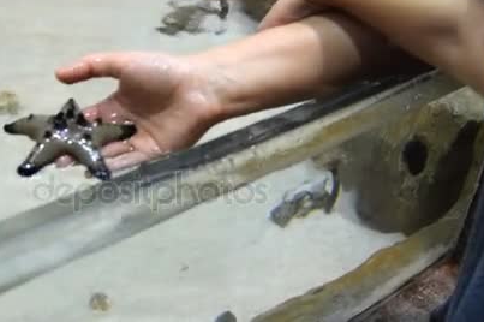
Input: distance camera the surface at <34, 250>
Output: 82.4 centimetres
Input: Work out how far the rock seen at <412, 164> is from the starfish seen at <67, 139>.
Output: 36.2 centimetres
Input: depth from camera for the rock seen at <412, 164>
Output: 116.1 centimetres
